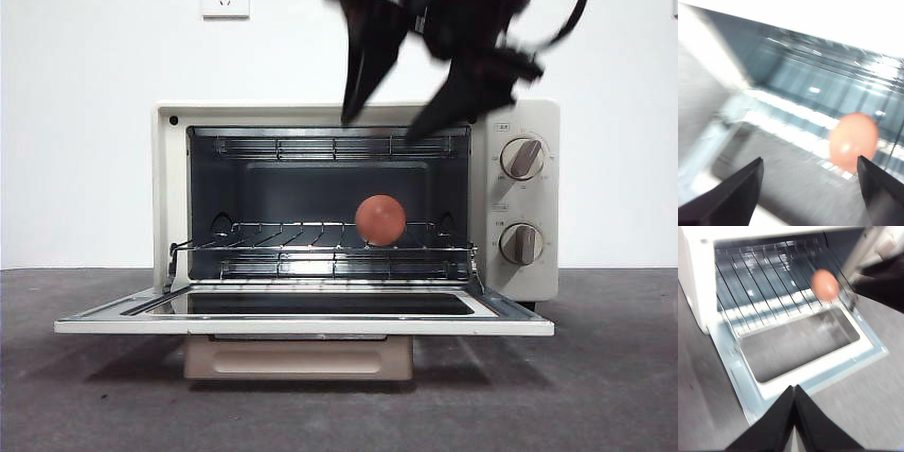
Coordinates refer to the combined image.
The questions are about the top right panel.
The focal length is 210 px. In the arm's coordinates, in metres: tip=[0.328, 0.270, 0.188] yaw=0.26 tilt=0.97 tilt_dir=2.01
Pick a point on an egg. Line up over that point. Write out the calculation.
Egg: pixel (853, 141)
Going straight down, the gripper lands at: (842, 209)
Error right in the image ≈ 0.024 m
Error up in the image ≈ 0.043 m
Image right, in the arm's axes = (cos(yaw), sin(yaw)) = (cos(0.26), sin(0.26)) = (0.966, 0.257)
Image up, in the arm's axes = (-sin(yaw), cos(yaw)) = (-0.257, 0.966)
Move = error right · image right + error up · image up = 0.024 · (0.966, 0.257) + 0.043 · (-0.257, 0.966) = (0.012, 0.048) m
Goal = tip + move = (0.328, 0.270) + (0.012, 0.048) = (0.340, 0.318) m
Length of the move = √(0.012² + 0.048²) = 0.049 m
Lined up already (within 0.02 m)? 0.049 ≥ 0.02, so no
